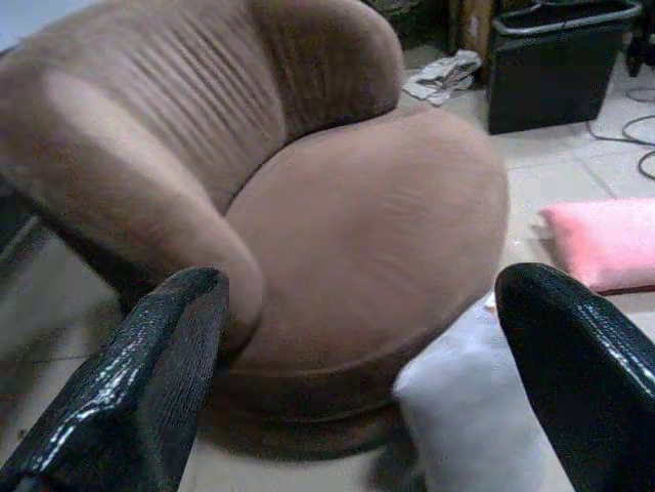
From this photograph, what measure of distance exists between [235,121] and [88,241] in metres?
0.47

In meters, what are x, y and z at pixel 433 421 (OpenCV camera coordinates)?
(0.124, 0.206, 0.497)

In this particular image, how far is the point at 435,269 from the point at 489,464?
0.862ft

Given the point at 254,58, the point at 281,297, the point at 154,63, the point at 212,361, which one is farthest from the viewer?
the point at 254,58

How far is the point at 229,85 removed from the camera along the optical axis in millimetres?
837

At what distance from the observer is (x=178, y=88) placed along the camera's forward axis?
0.75m

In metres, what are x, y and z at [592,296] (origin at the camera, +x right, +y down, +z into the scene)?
(0.048, 0.009, 0.076)

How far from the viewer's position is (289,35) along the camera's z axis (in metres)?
0.90

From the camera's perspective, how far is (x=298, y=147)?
0.94m

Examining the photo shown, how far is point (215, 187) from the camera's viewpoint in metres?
0.79

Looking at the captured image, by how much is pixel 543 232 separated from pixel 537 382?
117.8 centimetres

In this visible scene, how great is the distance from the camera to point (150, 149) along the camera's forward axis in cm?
62.5

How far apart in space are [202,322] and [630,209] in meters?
1.17

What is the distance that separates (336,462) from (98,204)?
64.5cm

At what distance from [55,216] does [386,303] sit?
1.343 feet

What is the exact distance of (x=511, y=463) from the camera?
56.7cm

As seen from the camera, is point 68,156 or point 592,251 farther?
point 592,251

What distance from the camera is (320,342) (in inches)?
22.49

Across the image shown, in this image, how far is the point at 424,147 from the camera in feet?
2.65

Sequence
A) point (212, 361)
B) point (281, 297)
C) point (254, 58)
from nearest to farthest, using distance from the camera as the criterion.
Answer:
point (212, 361) → point (281, 297) → point (254, 58)

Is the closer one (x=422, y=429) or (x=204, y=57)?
(x=422, y=429)

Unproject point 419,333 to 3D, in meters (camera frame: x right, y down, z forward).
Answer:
(0.122, 0.117, 0.571)

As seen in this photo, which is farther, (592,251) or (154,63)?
(592,251)
